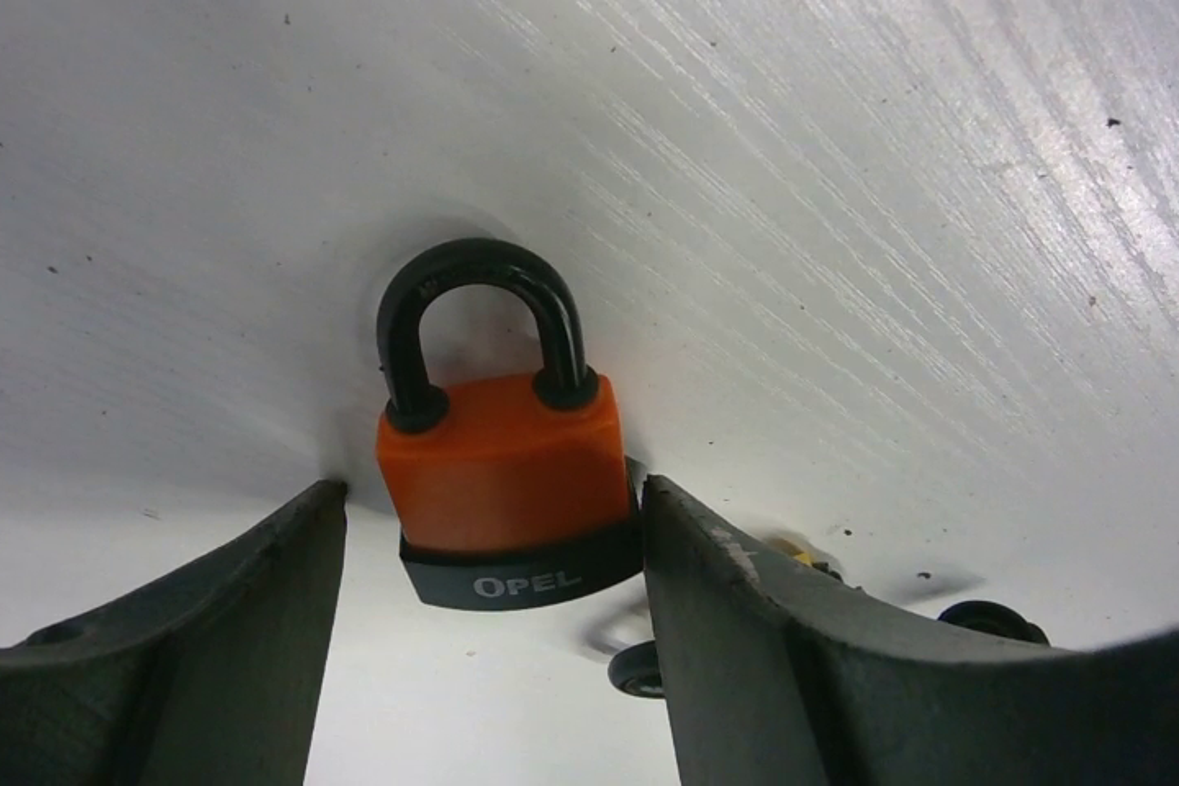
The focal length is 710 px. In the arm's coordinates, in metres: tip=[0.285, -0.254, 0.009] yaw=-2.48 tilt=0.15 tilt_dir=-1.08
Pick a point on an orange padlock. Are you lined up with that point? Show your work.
Orange padlock: at (501, 449)
Going straight down, the gripper lands at: (491, 483)
Error right in the picture ≈ 0.002 m
Error up in the picture ≈ 0.032 m
Picture right, in the arm's axes = (cos(yaw), sin(yaw)) = (cos(-2.48), sin(-2.48)) = (-0.789, -0.614)
Picture up, in the arm's axes = (-sin(yaw), cos(yaw)) = (0.614, -0.789)
Move = error right × picture right + error up × picture up = 0.002 × (-0.789, -0.614) + 0.032 × (0.614, -0.789) = (0.018, -0.026) m
Target = tip + move = (0.285, -0.254) + (0.018, -0.026) = (0.303, -0.280) m
Distance to move = √(0.018² + (-0.026)²) = 0.032 m
Lined up (within 0.02 m)? 0.032 ≥ 0.02, so no
